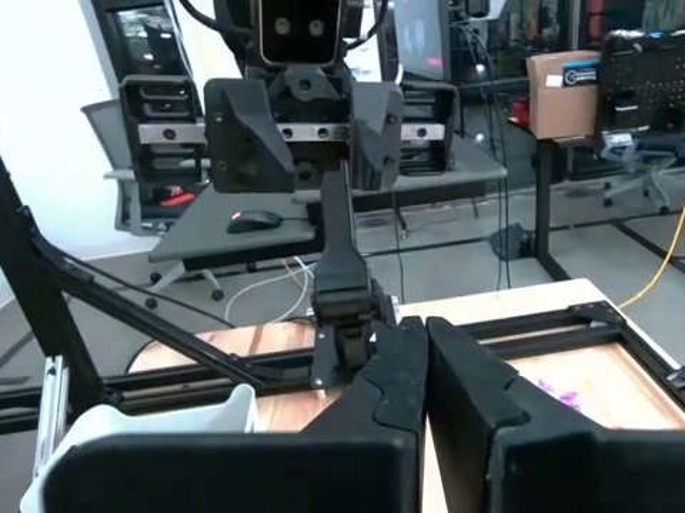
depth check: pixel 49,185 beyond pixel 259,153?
yes

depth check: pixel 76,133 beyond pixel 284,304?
yes

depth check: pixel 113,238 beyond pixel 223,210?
yes

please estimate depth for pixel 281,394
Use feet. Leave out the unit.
2.1

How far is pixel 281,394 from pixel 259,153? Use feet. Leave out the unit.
1.6

